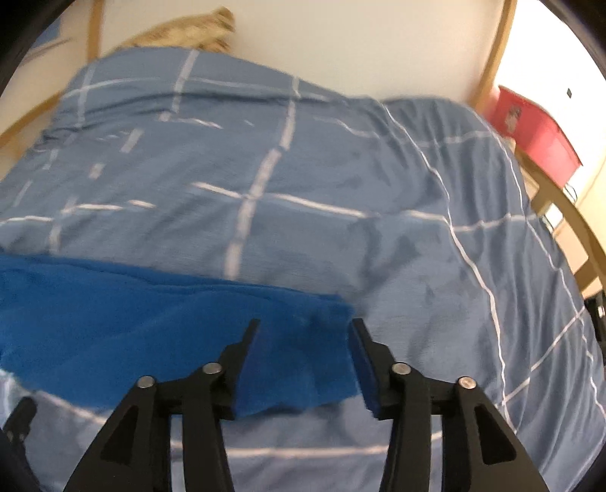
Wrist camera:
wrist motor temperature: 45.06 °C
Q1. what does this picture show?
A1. a black gripper held open over a piece of blue fabric on a bed with a white-lined cover.

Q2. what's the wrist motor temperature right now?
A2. 45.06 °C

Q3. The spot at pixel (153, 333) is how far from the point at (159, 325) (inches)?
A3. About 0.3 inches.

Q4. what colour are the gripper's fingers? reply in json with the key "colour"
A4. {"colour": "black"}

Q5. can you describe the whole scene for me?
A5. a bed is covered with a rumpled grey-blue cover that has a pattern of white lines, and a bright blue piece of fabric lies on top of it. a patterned golden item sits at the far side near a pale wall, and there's a red container off to the right. the black fingers of a gripper reach in from the bottom.

